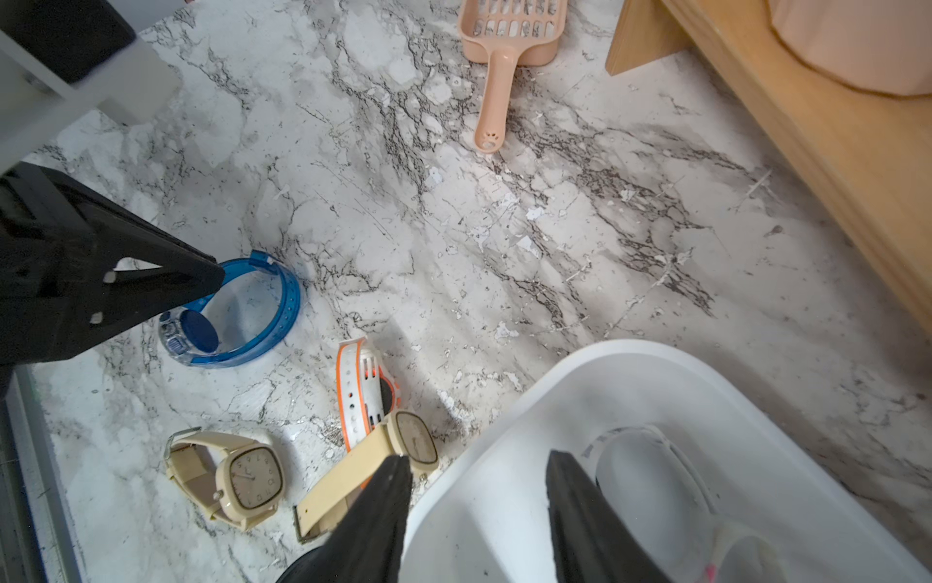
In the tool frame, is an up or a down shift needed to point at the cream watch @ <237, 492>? Shift down.
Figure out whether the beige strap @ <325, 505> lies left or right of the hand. Left, judging by the image.
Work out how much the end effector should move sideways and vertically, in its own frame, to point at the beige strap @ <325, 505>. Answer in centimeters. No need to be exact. The gripper should go 7cm to the left and 7cm down.
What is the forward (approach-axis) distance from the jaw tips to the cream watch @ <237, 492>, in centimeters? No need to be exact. Roughly 4cm.
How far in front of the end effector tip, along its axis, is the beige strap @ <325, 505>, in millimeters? Approximately 36mm.
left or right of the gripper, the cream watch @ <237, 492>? left
